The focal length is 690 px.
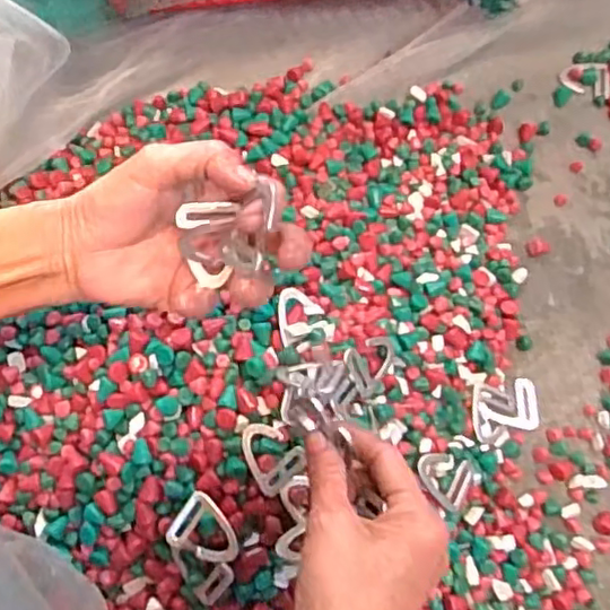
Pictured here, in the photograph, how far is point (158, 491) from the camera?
1.474 feet

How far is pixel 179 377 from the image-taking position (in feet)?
1.524

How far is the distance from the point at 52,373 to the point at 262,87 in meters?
0.298

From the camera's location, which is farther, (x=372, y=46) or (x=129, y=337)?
(x=372, y=46)

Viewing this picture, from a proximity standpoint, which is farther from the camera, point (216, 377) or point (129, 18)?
point (129, 18)

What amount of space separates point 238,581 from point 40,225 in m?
0.258

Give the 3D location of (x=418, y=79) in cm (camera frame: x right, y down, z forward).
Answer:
(9.7, -19.5, 59.8)

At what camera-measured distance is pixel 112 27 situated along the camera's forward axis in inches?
23.80

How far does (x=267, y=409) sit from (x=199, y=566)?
4.19 inches

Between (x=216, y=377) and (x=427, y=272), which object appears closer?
(x=216, y=377)

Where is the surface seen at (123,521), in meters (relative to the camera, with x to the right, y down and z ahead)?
(-0.121, 0.143, 0.459)

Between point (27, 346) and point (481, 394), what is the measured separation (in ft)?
1.118

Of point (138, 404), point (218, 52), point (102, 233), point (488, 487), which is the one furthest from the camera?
point (218, 52)

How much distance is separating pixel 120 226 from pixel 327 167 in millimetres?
265

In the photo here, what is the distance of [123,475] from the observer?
456 millimetres

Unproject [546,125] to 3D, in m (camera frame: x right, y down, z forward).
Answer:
(0.206, -0.155, 0.606)

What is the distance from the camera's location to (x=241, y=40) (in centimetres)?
60.3

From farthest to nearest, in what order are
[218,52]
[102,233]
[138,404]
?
[218,52]
[138,404]
[102,233]

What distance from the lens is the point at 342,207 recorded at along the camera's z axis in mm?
548

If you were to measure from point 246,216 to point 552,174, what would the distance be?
1.231 ft

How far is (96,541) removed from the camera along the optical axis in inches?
18.12

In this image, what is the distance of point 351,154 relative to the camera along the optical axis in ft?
1.889

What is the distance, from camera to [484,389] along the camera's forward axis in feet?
1.767
